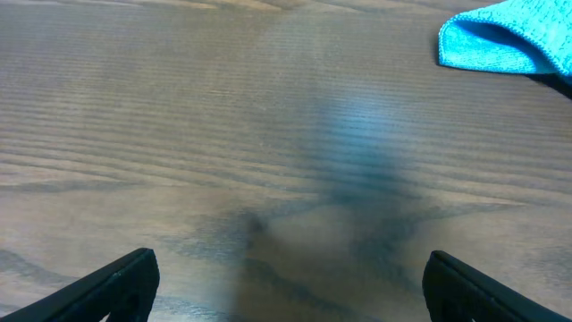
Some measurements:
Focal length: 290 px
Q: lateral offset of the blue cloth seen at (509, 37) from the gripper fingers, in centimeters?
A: Right: 17.5 cm
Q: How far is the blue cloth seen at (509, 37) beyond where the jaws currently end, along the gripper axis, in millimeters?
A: 176 mm
